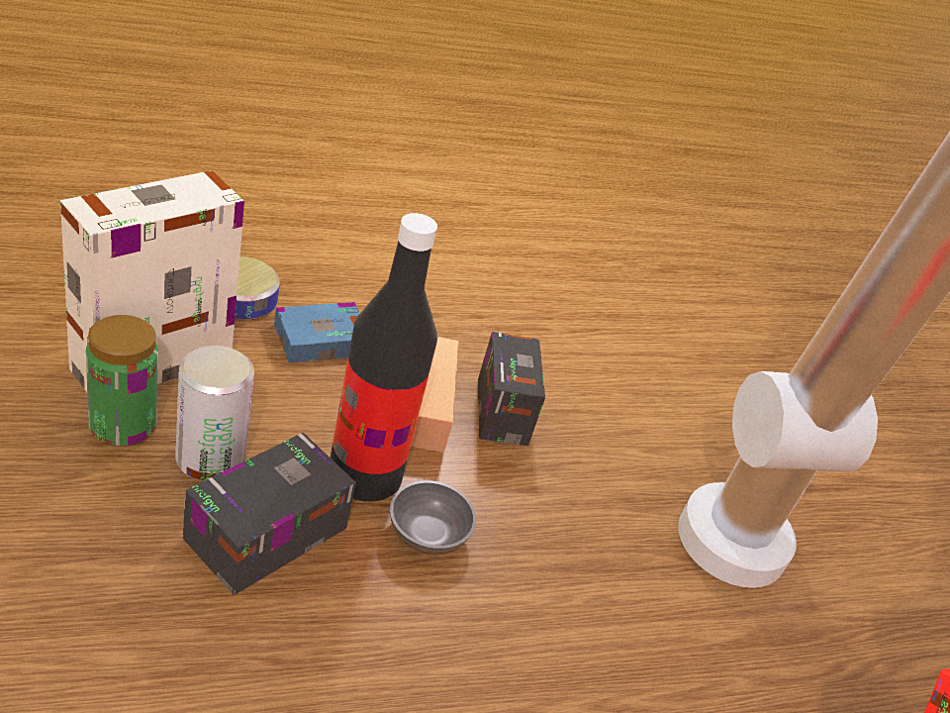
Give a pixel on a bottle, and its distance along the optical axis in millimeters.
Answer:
(388, 370), 856 millimeters

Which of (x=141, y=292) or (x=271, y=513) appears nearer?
(x=271, y=513)

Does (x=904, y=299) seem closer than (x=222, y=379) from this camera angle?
Yes

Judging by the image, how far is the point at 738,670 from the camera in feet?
2.970

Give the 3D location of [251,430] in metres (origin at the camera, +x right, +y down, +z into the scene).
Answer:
(-0.228, 0.075, 1.002)

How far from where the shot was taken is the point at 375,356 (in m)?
0.850

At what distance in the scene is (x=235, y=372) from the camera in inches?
34.77

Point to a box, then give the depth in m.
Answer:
[510,389], 1.025 m

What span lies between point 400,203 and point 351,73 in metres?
0.413

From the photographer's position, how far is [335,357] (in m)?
1.114

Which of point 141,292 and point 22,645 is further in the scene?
point 141,292

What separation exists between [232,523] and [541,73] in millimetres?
1303

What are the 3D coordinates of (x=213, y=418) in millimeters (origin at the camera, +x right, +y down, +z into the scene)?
(-235, 56, 881)

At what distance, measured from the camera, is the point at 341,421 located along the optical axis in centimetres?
92.1

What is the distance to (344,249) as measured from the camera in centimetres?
128.7

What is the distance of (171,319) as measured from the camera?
0.980m

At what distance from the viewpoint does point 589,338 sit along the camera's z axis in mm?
1254

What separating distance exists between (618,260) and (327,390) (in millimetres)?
535

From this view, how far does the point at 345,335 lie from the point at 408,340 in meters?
0.279
